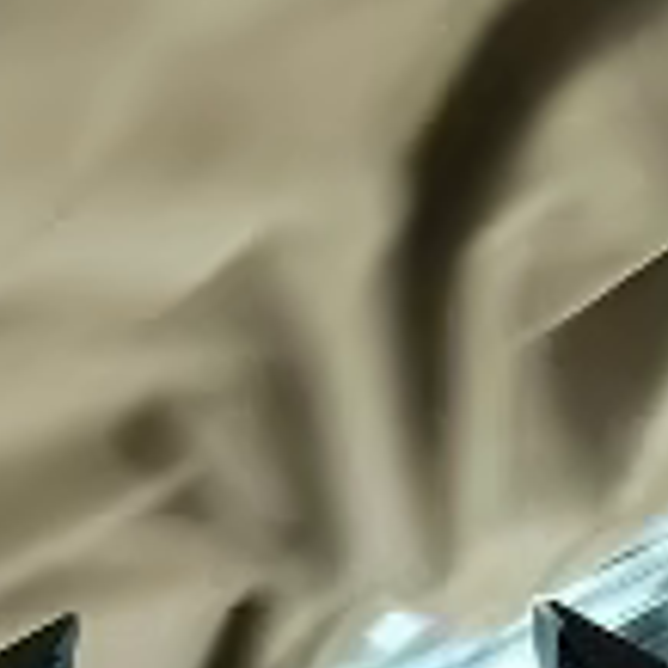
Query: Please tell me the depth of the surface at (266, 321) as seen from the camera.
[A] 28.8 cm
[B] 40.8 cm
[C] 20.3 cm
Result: A
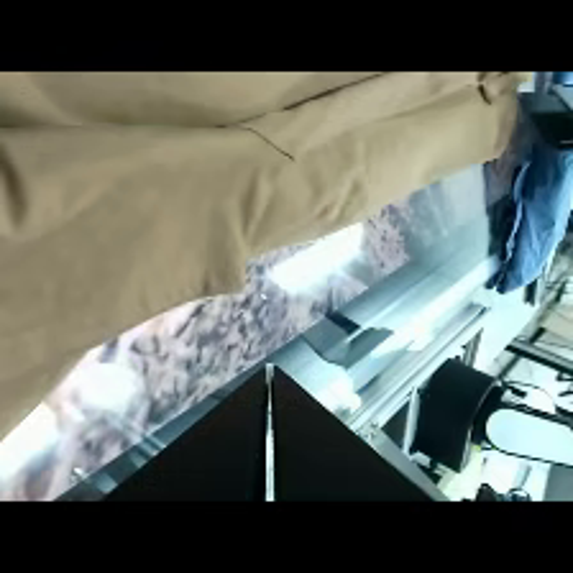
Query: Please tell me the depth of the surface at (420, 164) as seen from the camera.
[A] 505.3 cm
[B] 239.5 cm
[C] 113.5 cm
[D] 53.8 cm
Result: D
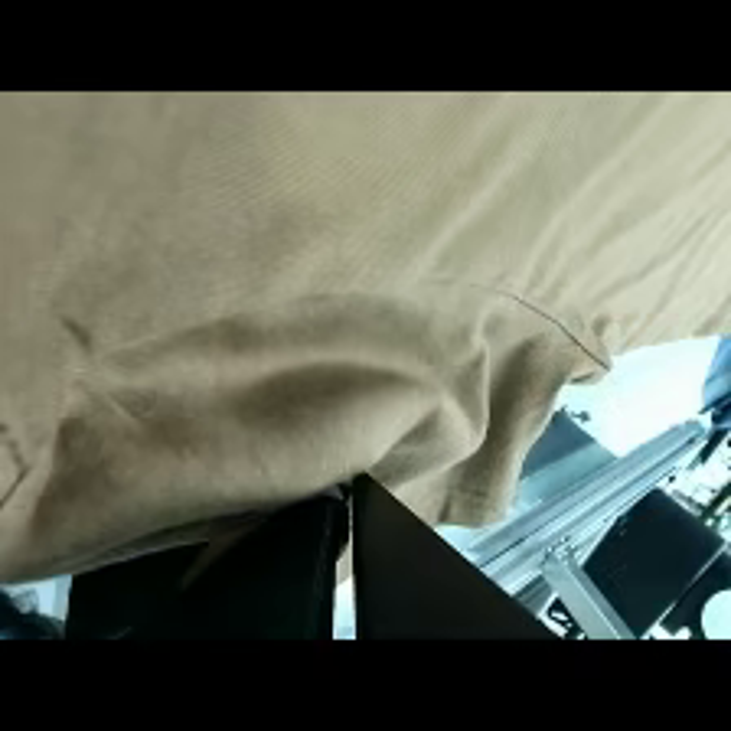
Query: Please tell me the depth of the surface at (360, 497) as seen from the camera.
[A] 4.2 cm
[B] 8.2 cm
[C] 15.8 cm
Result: C
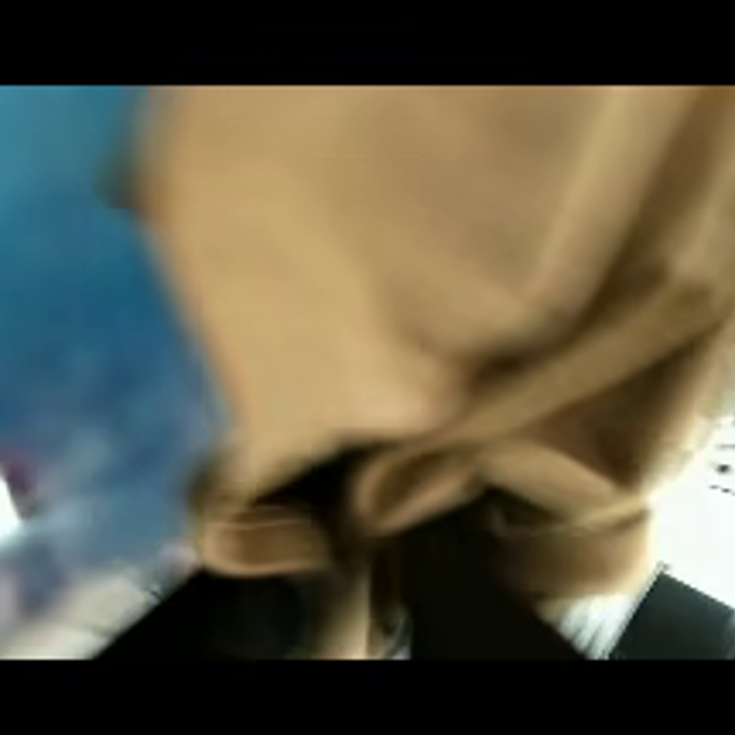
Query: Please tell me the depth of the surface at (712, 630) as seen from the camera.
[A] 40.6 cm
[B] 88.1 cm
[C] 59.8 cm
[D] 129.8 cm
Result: C
